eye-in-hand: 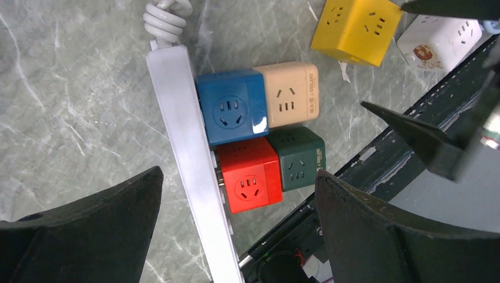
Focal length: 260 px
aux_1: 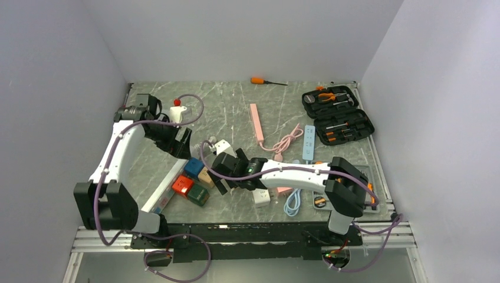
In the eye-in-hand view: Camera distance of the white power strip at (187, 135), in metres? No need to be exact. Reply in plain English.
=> The white power strip at (187, 135) sits 0.21 metres from the camera.
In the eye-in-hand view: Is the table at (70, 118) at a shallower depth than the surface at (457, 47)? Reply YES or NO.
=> YES
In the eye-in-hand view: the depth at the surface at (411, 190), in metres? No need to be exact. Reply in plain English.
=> In camera coordinates, the surface at (411, 190) has a depth of 0.44 metres.
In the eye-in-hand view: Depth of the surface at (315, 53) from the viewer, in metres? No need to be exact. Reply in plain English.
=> The surface at (315, 53) has a depth from the camera of 0.30 metres.
